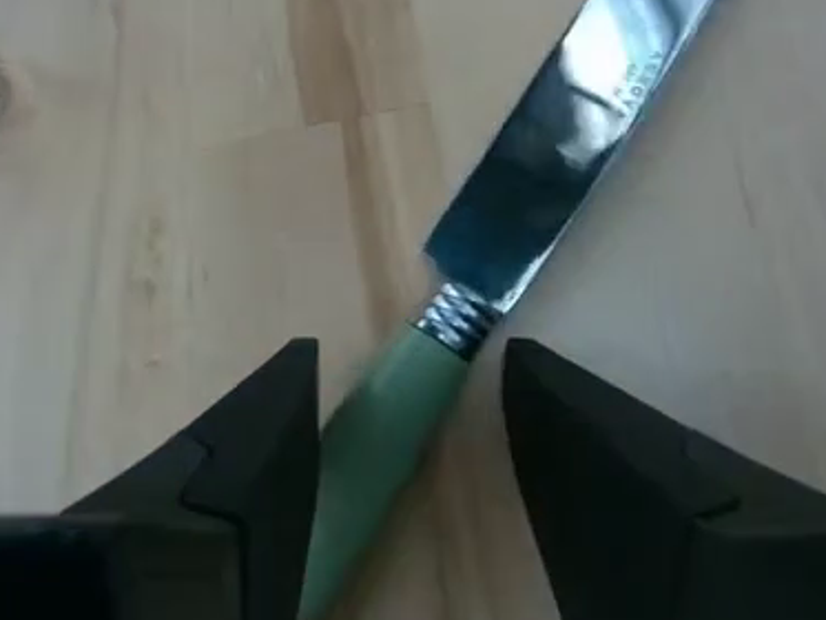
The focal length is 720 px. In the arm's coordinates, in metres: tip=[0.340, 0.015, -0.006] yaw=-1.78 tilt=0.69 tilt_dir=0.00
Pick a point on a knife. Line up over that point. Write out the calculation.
Knife: at (523, 282)
Spot straight below the gripper: (415, 368)
Error right in the image ≈ 0.017 m
Error up in the image ≈ 0.013 m
Image right, in the arm's axes = (cos(yaw), sin(yaw)) = (cos(-1.78), sin(-1.78)) = (-0.208, -0.978)
Image up, in the arm's axes = (-sin(yaw), cos(yaw)) = (0.978, -0.208)
Move = error right × image right + error up × image up = 0.017 × (-0.208, -0.978) + 0.013 × (0.978, -0.208) = (0.009, -0.019) m
Goal = tip + move = (0.340, 0.015) + (0.009, -0.019) = (0.349, -0.004) m
Distance to move = √(0.009² + (-0.019)²) = 0.021 m
Lined up to begin with (within 0.02 m)? 0.021 ≥ 0.02, so no
